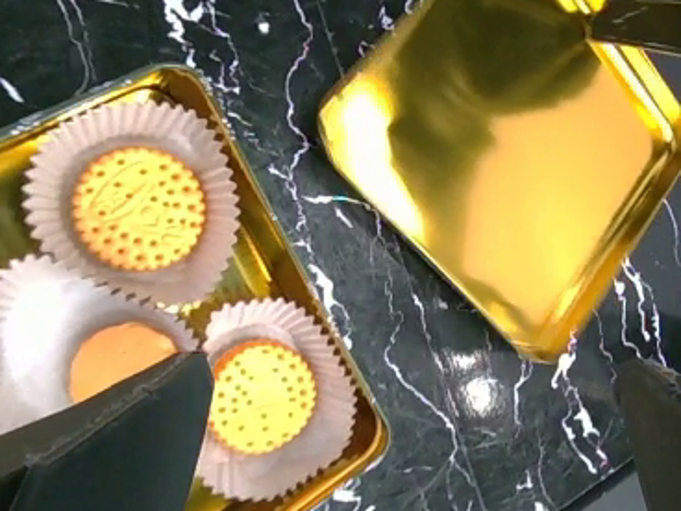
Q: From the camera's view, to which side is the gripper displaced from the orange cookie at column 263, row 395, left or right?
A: right
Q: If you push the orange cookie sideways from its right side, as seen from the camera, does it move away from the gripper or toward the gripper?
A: away from the gripper
